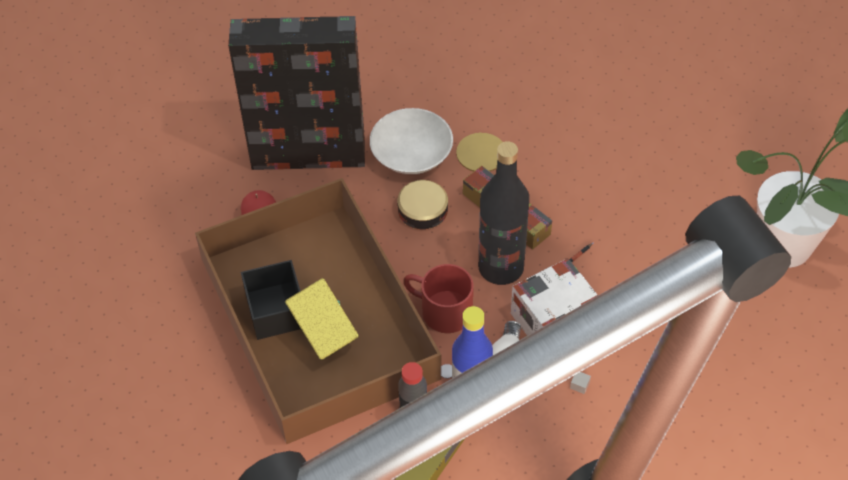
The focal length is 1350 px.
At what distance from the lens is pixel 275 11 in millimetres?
2583

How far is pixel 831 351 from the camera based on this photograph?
2.124 metres

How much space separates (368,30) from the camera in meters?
2.550

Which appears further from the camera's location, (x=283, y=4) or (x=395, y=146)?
(x=283, y=4)

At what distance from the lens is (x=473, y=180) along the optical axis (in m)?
2.282

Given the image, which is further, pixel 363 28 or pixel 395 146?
pixel 363 28

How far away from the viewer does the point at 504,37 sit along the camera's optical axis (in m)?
2.534

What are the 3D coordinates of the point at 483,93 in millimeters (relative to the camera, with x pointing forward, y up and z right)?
(2452, 266, 108)

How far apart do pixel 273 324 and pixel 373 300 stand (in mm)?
171

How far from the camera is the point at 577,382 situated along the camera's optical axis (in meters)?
2.075

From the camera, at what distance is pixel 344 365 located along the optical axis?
6.949 feet

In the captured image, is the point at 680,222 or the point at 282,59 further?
the point at 680,222

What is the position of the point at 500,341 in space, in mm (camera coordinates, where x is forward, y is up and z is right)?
(2083, -157, 118)

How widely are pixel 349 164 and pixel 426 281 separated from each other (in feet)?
1.041

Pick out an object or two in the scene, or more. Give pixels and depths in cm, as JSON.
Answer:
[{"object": "block", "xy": [580, 382], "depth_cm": 207.5}, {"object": "box", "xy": [299, 91], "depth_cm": 219.3}]

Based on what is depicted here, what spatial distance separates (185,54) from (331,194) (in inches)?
18.67

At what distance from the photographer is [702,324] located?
1469mm

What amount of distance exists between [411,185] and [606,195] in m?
0.335
